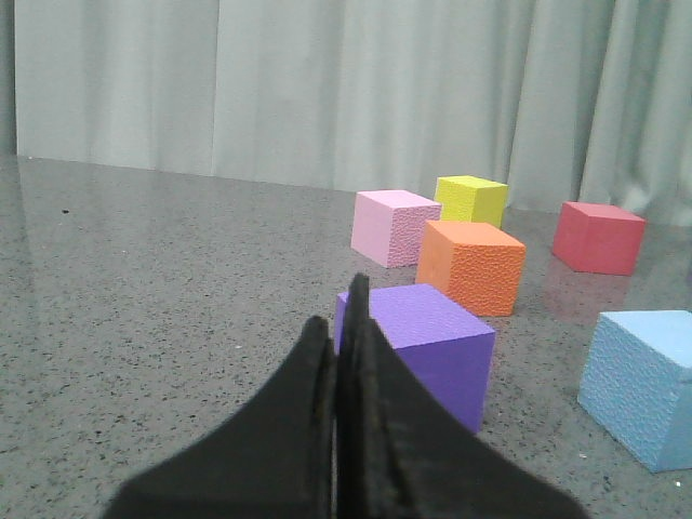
Q: Of the purple cube at (427, 346) and the surface at (30, 313), which sits deeper in the scene? Return JSON.
A: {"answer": "surface at (30, 313)"}
Q: Measure the straight-line distance from the purple cube at (427, 346) to the surface at (62, 481). Use inches. Return JSON.
A: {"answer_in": 6.4}
Q: Which of the surface at (594, 449) or the surface at (48, 474) is the shorter distance from the camera? Return JSON.
A: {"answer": "surface at (48, 474)"}
Q: How far is the surface at (387, 305) from where the picture was taken (inches)? Return JSON.
A: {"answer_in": 10.8}
Q: Do you think the surface at (443, 262) or the surface at (43, 17) is closer to the camera? Return JSON.
A: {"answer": "surface at (443, 262)"}
